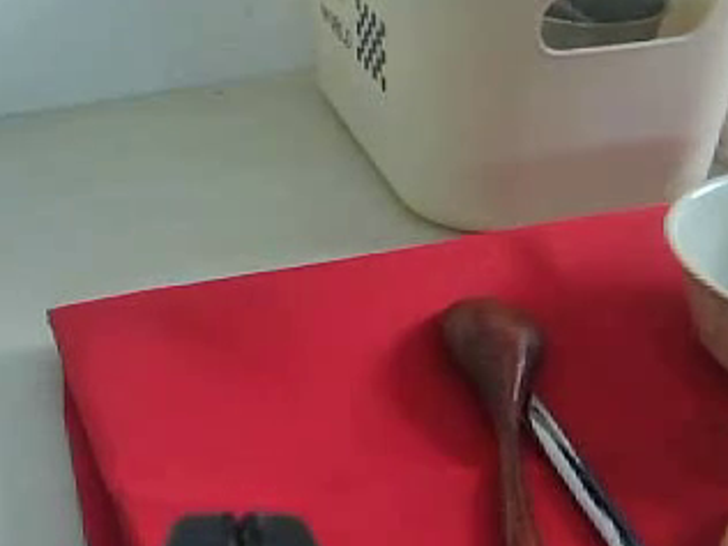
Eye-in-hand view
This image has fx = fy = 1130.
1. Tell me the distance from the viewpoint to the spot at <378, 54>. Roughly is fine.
About 55 centimeters
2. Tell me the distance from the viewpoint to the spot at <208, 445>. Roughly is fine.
About 40 centimeters
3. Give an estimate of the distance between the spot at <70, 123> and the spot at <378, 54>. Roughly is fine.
About 21 centimeters
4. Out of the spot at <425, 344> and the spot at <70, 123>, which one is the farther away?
The spot at <70, 123>
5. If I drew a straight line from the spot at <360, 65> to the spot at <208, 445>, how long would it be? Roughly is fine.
About 25 centimeters
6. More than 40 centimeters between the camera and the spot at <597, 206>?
Yes
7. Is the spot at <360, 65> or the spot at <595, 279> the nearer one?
The spot at <595, 279>
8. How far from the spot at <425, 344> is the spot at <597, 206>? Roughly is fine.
About 14 centimeters
